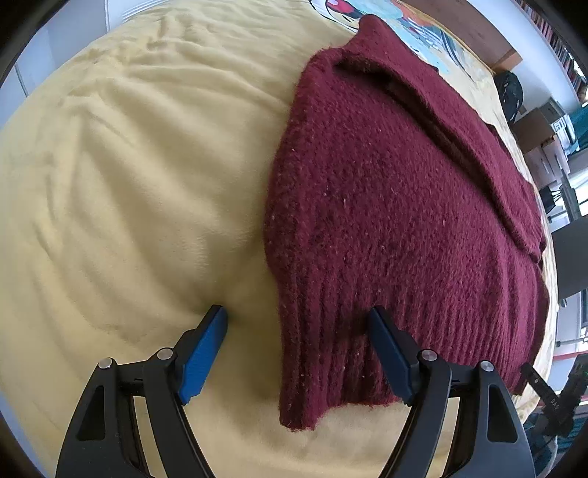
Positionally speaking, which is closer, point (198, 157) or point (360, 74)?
point (198, 157)

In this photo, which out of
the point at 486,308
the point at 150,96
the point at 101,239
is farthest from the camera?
the point at 486,308

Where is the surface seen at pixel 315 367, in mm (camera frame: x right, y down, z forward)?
(11, 66, 112)

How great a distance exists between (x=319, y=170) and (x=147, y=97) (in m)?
0.155

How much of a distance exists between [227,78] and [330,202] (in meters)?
0.136

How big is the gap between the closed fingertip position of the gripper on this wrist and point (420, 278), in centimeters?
8.7

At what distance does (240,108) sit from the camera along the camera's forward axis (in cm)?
14.1

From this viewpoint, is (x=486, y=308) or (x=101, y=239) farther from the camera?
(x=486, y=308)

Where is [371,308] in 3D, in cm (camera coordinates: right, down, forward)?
(4.2, 3.4, 11.9)

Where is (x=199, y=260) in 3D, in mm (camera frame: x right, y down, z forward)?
(-52, 7, 115)

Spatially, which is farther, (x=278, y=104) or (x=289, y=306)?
(x=278, y=104)

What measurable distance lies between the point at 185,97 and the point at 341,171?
134mm

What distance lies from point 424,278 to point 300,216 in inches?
3.80

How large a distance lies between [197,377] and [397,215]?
14.4cm

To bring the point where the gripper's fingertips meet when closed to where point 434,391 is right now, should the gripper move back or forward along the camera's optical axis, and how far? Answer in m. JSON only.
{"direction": "back", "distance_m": 0.081}

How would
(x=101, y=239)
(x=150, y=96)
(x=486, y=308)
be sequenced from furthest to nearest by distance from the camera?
(x=486, y=308)
(x=150, y=96)
(x=101, y=239)

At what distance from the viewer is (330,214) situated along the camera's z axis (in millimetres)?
130

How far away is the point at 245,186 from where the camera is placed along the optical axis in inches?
5.08

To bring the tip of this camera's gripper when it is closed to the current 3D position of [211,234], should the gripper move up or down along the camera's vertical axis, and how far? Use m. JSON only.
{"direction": "up", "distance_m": 0.042}

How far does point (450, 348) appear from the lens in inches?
5.31

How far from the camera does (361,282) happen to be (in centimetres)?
12.7

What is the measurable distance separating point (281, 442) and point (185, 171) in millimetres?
184

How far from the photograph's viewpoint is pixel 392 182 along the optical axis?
142 mm

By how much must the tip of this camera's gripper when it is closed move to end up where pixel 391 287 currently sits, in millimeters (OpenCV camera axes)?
(60, -10, 1)

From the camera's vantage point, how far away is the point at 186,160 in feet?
0.403

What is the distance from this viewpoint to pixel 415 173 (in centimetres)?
14.9

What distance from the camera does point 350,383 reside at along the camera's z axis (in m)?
0.119
